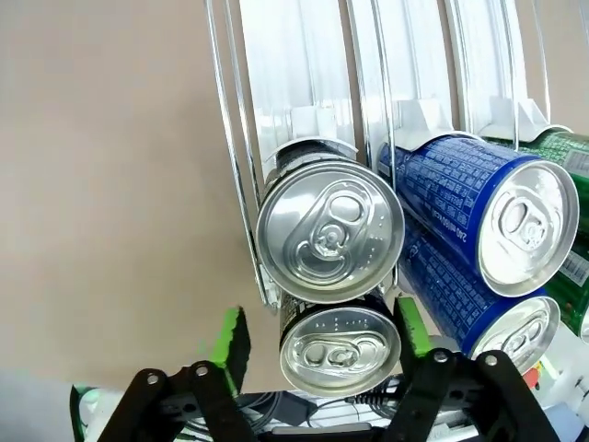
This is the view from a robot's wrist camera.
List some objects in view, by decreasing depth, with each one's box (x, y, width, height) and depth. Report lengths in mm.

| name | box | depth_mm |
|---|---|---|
| blue soda can | [398, 214, 162, 159] | 133 |
| green soda can | [545, 238, 44, 105] | 132 |
| green soda can | [487, 130, 102, 108] | 131 |
| blue soda can | [395, 135, 184, 162] | 100 |

